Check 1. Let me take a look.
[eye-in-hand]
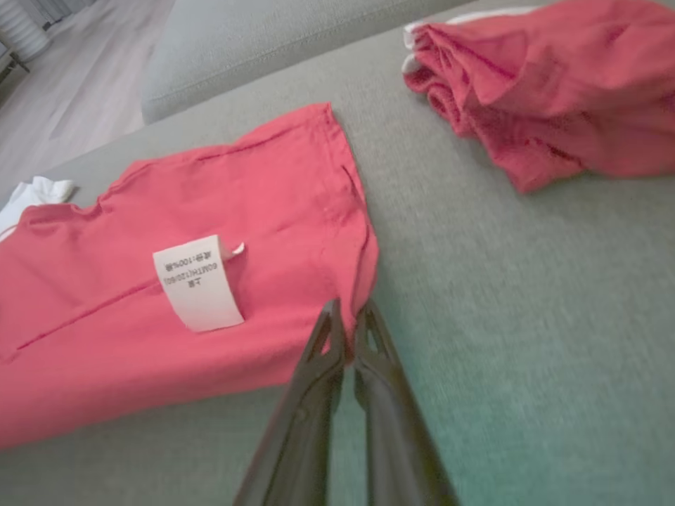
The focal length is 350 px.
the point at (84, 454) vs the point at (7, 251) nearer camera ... The point at (84, 454).
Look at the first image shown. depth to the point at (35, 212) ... 0.278 m.
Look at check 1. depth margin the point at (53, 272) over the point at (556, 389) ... 0.101 m.
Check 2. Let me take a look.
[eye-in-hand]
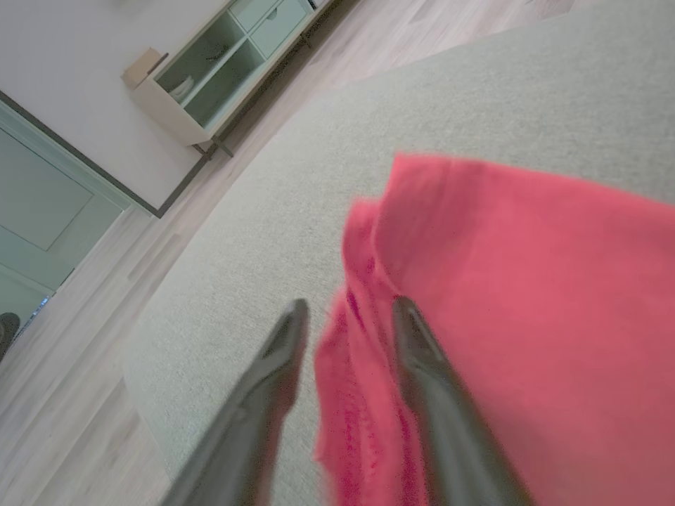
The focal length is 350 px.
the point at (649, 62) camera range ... 0.178 m.
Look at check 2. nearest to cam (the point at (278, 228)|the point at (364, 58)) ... The point at (278, 228).
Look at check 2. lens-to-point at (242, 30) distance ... 1.826 m.
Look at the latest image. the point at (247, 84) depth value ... 1.943 m.
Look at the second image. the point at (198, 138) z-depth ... 2.015 m.
